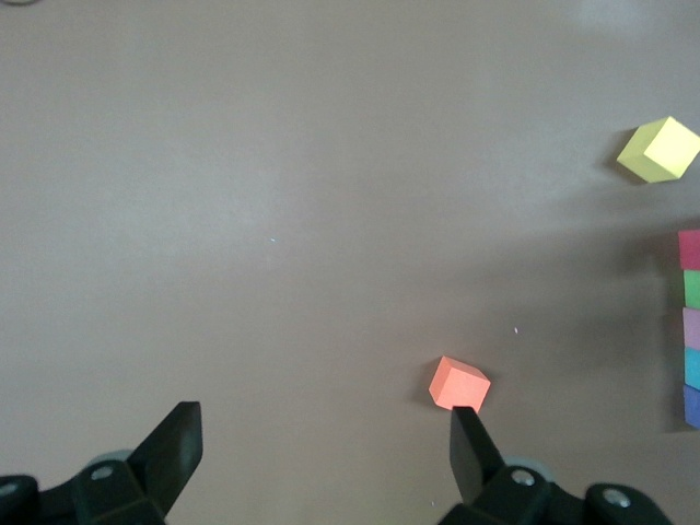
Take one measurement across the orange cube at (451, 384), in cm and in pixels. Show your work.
Actual span ~ 7.6 cm
Opposite edges: (434, 377), (484, 398)
Apparent span = sqrt((484 - 434)**2 + (398 - 377)**2) = 54 px
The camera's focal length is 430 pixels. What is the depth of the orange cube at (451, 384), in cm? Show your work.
Distance from the camera = focal length * actual span / apparent span = 430 * 7.6 / 54 = 60.5 cm
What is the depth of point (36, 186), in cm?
63.2
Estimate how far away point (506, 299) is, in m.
0.657
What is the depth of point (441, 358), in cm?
66.4
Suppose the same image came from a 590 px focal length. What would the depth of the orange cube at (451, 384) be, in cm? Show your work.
Distance from the camera = focal length * actual span / apparent span = 590 * 7.6 / 54 = 83.0 cm
